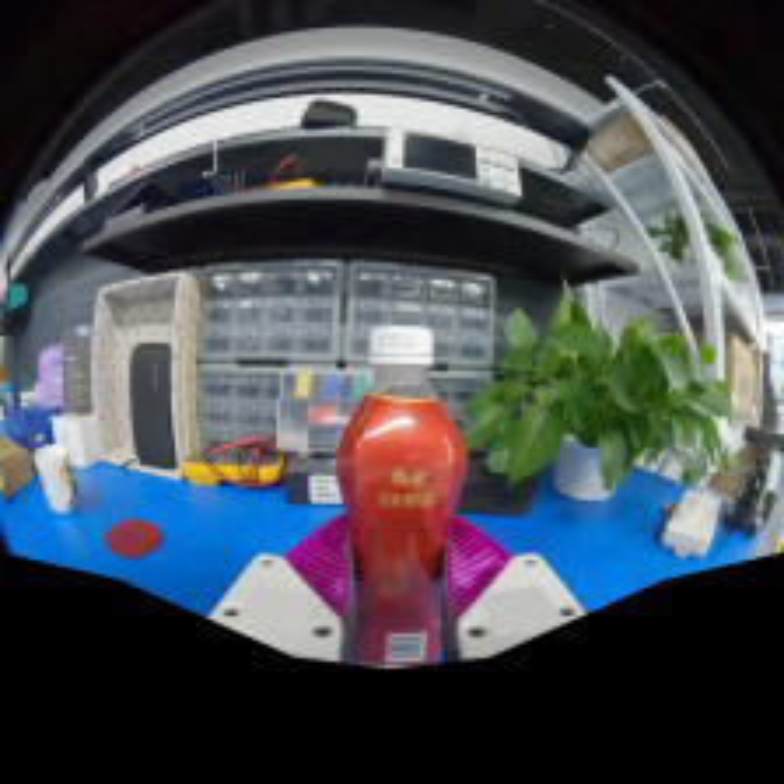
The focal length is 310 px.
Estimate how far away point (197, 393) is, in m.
0.519
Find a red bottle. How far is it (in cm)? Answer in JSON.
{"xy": [400, 460], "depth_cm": 9.4}
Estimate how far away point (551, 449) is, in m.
0.322
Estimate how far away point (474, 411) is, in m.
0.449
